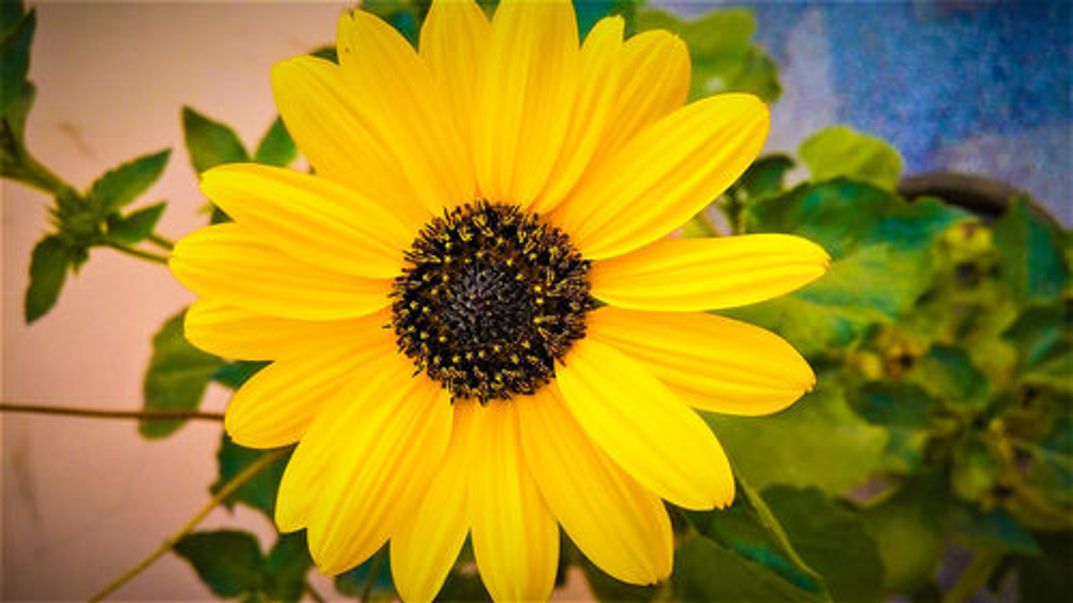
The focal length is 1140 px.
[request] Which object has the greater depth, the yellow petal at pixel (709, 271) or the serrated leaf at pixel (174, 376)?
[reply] That's the serrated leaf.
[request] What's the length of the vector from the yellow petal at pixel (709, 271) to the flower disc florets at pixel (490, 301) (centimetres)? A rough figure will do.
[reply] They're about 3 centimetres apart.
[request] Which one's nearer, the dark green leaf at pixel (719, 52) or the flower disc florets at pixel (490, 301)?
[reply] The closer one is the flower disc florets.
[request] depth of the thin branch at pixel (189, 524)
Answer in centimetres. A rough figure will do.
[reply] Roughly 15 centimetres.
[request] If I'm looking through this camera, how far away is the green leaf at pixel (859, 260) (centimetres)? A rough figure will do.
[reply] 16 centimetres from the camera.
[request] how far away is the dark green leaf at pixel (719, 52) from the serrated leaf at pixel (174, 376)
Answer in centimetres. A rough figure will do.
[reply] Approximately 10 centimetres.
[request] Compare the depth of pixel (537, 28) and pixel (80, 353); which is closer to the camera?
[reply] It's pixel (537, 28).
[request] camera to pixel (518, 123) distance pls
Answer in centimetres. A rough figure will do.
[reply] Roughly 12 centimetres from the viewpoint.
